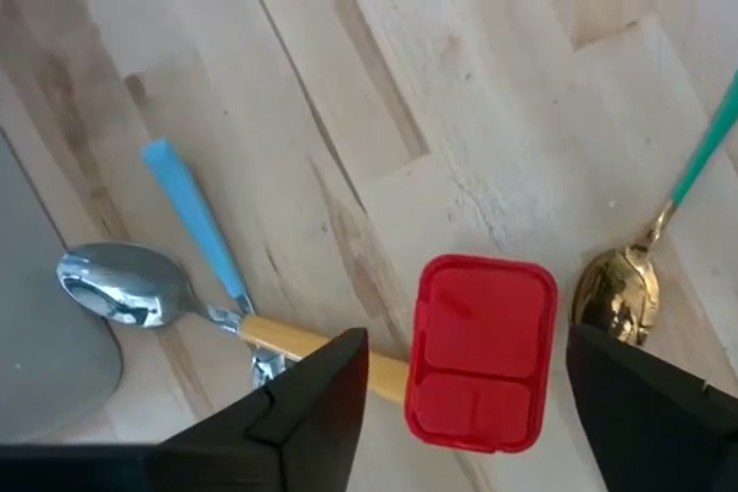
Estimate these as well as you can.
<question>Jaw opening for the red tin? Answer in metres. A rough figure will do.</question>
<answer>0.05</answer>
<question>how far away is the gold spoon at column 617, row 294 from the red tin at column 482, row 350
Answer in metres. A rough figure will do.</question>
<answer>0.09</answer>
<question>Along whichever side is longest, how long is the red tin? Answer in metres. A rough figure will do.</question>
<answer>0.07</answer>
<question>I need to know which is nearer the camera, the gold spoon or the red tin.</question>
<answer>red tin</answer>
